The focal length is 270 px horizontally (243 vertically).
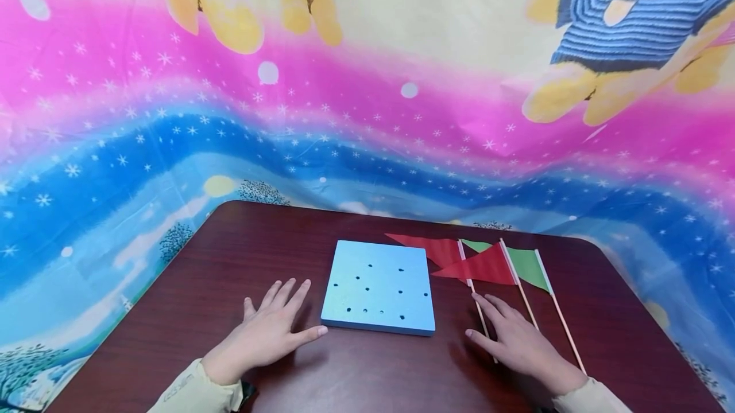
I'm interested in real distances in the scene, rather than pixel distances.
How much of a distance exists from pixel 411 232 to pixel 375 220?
0.339 ft

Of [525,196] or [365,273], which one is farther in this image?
[525,196]

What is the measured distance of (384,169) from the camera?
2.024ft

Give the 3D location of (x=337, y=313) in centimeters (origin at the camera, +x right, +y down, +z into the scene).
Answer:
(-4.5, 20.9, 47.4)

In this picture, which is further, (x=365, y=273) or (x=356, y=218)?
(x=356, y=218)

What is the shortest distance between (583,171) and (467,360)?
500mm

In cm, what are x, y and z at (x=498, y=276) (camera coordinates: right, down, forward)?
(30.1, 17.4, 59.9)

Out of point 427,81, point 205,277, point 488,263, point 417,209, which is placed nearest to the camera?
point 427,81

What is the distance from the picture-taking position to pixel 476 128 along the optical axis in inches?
18.26

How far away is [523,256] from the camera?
653 millimetres

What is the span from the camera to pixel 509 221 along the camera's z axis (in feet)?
2.344

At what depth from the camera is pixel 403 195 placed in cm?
67.0

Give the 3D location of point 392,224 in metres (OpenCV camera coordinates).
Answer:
(0.079, 0.053, 0.725)

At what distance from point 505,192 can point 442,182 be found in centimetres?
14.1

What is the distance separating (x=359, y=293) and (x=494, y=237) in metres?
0.411

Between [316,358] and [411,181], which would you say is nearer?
[316,358]

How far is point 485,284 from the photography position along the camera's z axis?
0.582m

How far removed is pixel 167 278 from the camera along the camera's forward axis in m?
0.539

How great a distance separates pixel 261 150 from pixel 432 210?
17.12 inches

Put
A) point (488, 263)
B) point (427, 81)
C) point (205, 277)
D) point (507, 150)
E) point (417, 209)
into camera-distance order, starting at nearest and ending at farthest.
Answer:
point (427, 81) < point (507, 150) < point (205, 277) < point (488, 263) < point (417, 209)

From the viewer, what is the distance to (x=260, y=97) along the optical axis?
48.1cm

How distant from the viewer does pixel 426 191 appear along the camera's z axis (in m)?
0.640

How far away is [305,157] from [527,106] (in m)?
0.430
